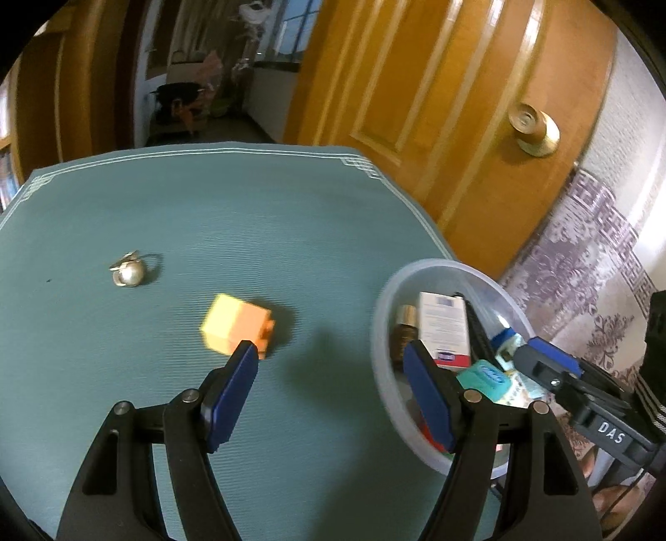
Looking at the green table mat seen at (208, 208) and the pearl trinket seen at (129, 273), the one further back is the green table mat.
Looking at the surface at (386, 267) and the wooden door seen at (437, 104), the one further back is the wooden door seen at (437, 104).
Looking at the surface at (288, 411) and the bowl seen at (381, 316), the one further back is the bowl seen at (381, 316).
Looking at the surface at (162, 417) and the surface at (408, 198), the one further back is the surface at (408, 198).
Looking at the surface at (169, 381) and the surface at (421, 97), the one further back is the surface at (421, 97).
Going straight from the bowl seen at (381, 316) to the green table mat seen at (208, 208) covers 22.8 cm.
